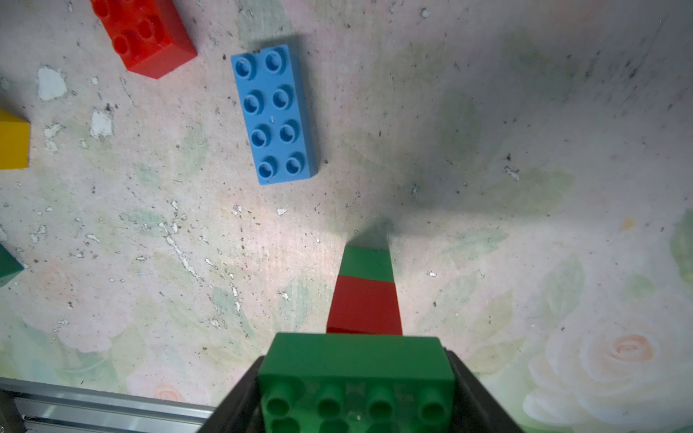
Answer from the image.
What is the Euclidean distance from the gripper fingertips to the wide green brick @ (356, 359)? Round it.

roughly 2 centimeters

What is the Euclidean distance from the gripper fingertips to the green square brick @ (367, 262)? Round it.

roughly 6 centimeters

What is the Euclidean distance from the gripper fingertips to the red square brick @ (364, 306)? Round it.

roughly 3 centimeters

